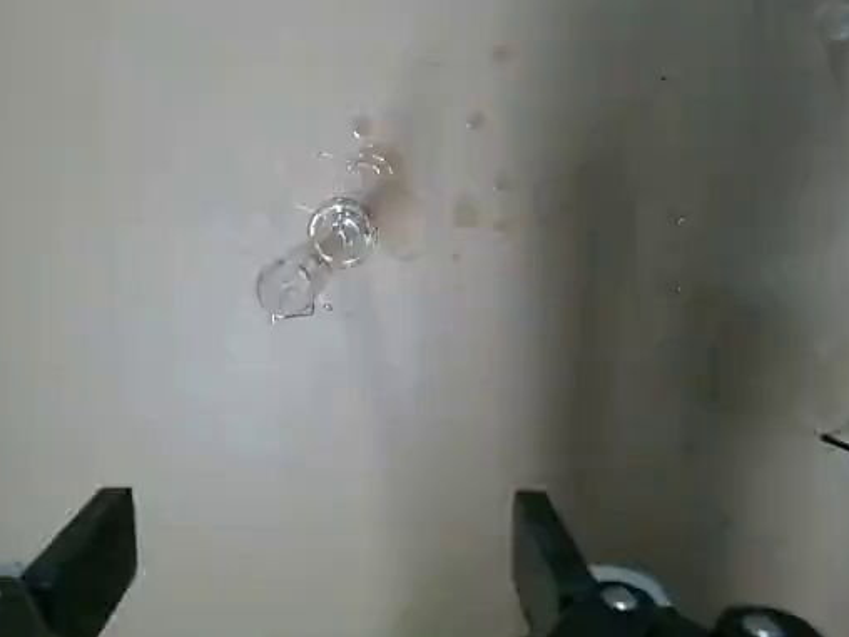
Q: Given the gripper's current pointing direction, how far ahead of the fingertips is the cylinder @ column 335, row 238 in mm? Return JSON.
A: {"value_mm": 414}
Q: How far above or below the gripper's pointing line is the cylinder @ column 335, row 238 in the wrist camera image in mm? Return JSON. Use signs: + is down.
A: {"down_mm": -43}
